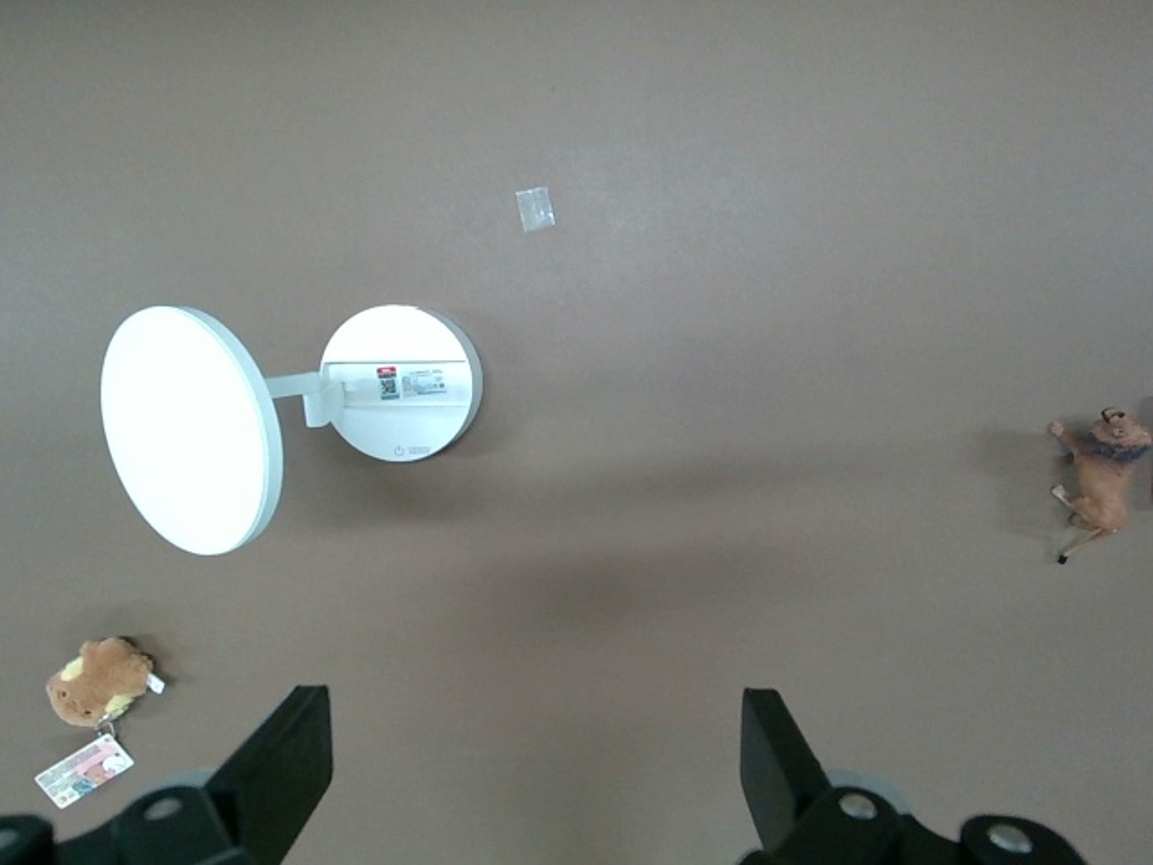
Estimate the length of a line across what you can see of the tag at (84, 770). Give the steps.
Physical span ≈ 8.0 cm
Edge pixels: (48, 794), (121, 748)
Apparent span = √((121 − 48)² + (794 − 748)²) = 86 px
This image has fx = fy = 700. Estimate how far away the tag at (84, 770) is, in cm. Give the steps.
Distance from the camera = focal length × physical span / apparent span = 700 × 8.0 / 86 = 65.1 cm
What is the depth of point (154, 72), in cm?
53.0
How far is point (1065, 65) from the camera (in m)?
0.49
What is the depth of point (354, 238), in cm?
54.2
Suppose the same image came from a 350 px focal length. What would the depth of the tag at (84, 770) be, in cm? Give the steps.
Distance from the camera = focal length × physical span / apparent span = 350 × 8.0 / 86 = 32.6 cm
